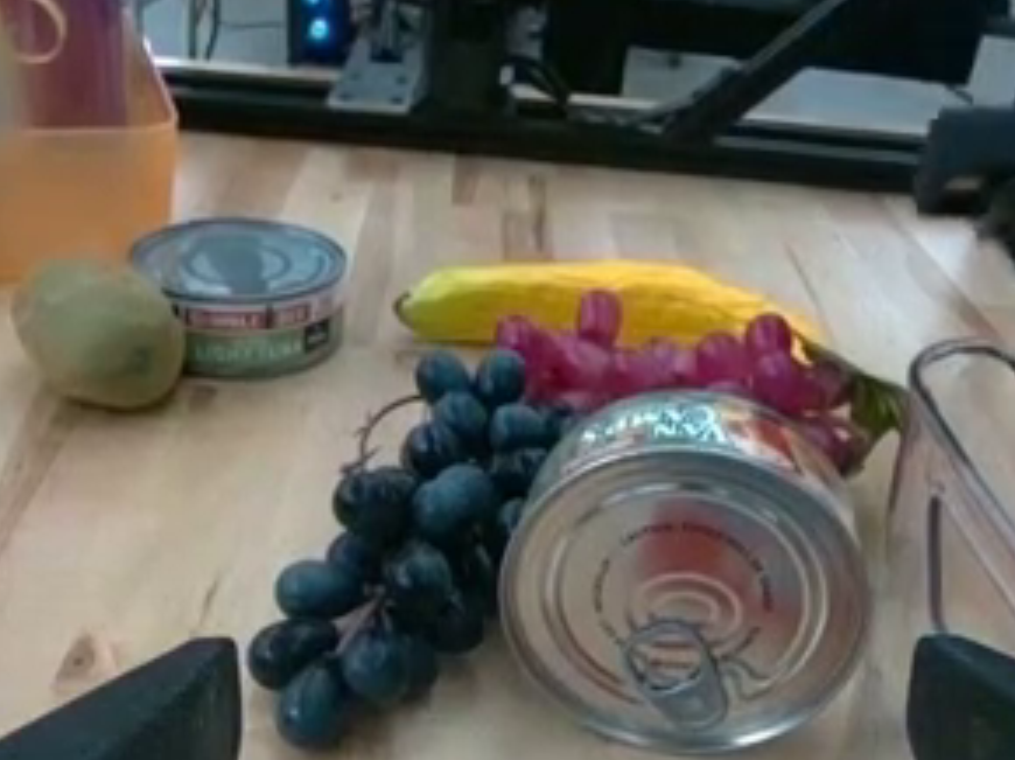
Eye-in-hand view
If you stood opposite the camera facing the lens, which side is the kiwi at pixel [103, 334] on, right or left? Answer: right
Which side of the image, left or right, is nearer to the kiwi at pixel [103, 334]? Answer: left
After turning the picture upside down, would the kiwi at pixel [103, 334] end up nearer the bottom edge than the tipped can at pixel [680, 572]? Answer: yes
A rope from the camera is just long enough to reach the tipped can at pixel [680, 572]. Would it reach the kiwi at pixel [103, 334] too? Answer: no
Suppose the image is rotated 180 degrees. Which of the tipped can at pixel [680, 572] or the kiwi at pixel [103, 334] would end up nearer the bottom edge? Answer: the kiwi
